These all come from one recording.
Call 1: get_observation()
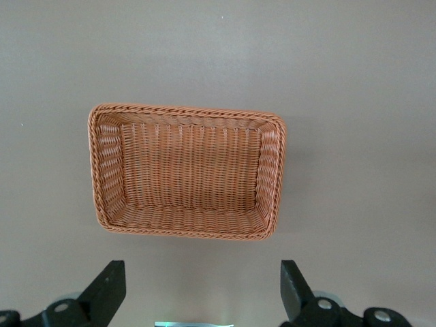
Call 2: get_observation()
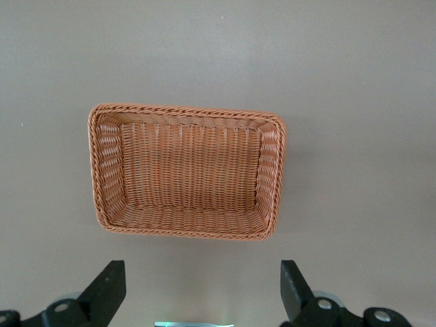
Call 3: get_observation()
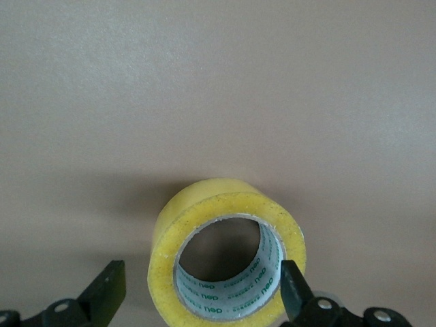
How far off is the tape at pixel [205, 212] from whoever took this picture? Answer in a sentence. Judging by eye, the tape at pixel [205, 212] is 161 mm from the camera.
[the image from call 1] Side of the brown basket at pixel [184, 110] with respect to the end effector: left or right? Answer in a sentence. The lateral correction needed for the brown basket at pixel [184, 110] is to the left.
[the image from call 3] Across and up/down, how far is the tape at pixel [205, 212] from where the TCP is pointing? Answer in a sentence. The gripper is lined up with the tape at pixel [205, 212] once it moves 1 mm right and 35 mm up.
